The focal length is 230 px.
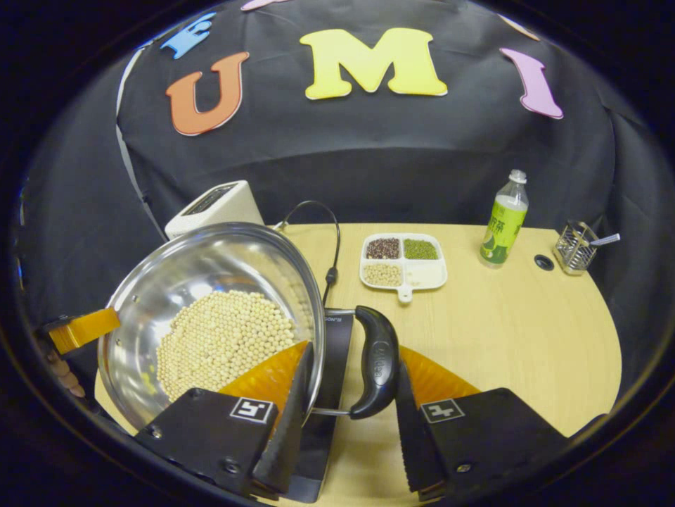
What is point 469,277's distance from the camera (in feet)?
1.222

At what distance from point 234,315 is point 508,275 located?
1.549 ft

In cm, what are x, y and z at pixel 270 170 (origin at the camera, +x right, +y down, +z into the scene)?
(-19.1, -26.5, 58.4)

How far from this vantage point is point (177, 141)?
1.570 feet

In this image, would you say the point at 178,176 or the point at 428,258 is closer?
the point at 428,258

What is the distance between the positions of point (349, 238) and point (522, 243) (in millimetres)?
436

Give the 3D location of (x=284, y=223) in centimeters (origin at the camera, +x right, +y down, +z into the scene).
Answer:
(-14.2, -9.1, 59.0)

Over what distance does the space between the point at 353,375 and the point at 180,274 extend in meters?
0.270

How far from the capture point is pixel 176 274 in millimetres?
231

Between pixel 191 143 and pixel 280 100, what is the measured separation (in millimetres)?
301

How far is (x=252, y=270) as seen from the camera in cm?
23.3

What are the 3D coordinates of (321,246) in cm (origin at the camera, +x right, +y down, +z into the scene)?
(-3.5, -1.7, 50.3)

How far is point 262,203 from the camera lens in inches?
25.92

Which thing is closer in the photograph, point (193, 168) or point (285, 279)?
point (285, 279)

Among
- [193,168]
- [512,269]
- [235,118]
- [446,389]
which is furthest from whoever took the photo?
[193,168]

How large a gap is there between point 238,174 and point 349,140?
33.7 centimetres

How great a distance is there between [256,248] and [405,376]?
18.5cm

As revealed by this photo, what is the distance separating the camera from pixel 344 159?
0.557 m

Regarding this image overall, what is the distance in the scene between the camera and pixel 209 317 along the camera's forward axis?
22.4cm

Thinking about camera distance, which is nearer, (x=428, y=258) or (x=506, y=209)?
(x=506, y=209)

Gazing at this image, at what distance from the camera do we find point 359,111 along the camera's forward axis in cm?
46.6

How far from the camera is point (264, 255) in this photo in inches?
8.52

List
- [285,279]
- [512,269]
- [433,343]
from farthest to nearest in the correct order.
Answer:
1. [512,269]
2. [433,343]
3. [285,279]
